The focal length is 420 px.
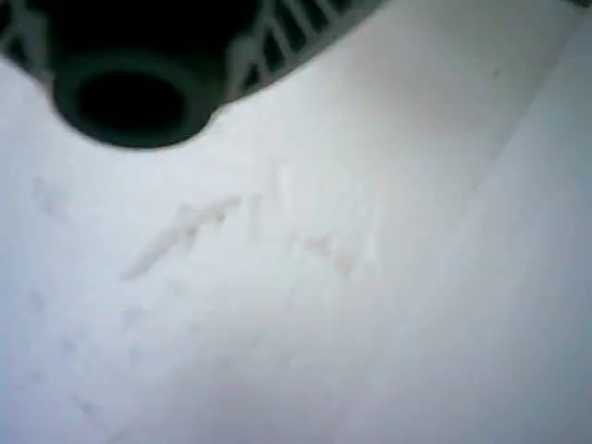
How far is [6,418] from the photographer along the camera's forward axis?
22.6cm

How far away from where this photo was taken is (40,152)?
20.1 cm

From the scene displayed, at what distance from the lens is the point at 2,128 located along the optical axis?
19.8 cm

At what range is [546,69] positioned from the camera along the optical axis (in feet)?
0.715

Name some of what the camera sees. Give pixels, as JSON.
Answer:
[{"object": "sleeve", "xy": [130, 103]}]

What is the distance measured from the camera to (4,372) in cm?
22.1

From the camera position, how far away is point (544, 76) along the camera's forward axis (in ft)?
0.717

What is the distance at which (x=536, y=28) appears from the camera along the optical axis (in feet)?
0.695

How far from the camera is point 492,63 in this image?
214 mm
